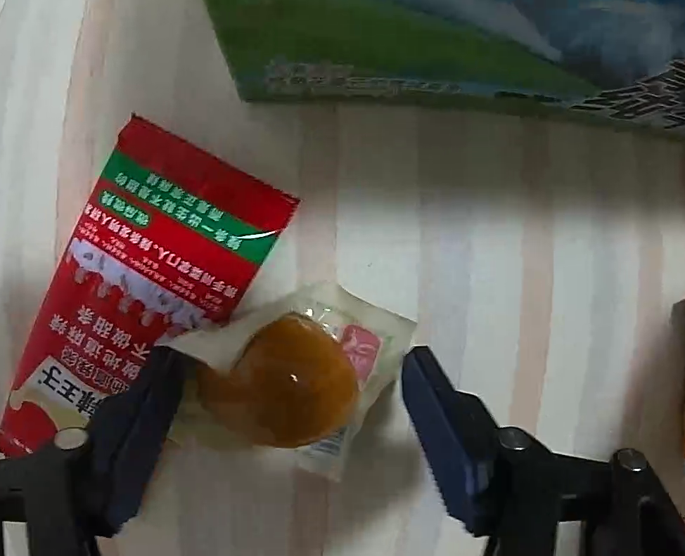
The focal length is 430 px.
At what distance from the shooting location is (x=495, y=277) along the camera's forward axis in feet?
0.43

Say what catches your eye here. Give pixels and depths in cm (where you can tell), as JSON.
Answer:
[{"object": "red sachet", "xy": [139, 275], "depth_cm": 11.8}, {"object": "striped table", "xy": [498, 240], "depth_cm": 13.2}, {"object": "clear-wrapped orange-brown bun", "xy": [297, 381]}]

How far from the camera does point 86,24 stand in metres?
0.11

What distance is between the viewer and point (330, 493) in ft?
0.45

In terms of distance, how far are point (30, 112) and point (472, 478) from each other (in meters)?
0.16

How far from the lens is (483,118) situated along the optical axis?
0.13 m

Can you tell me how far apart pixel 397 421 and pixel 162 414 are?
0.08m

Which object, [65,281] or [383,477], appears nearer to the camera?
[65,281]

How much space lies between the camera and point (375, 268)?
0.418 ft

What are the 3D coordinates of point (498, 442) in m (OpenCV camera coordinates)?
(0.032, 0.034, 0.080)

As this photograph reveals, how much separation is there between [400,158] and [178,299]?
78 mm

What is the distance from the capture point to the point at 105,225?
0.376ft

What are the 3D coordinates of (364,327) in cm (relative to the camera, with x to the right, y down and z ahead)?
(0.7, 1.5, 12.8)

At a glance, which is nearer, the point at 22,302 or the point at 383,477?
the point at 22,302

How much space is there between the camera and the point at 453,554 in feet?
0.48

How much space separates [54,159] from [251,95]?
67 mm

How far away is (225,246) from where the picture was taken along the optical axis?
121 mm
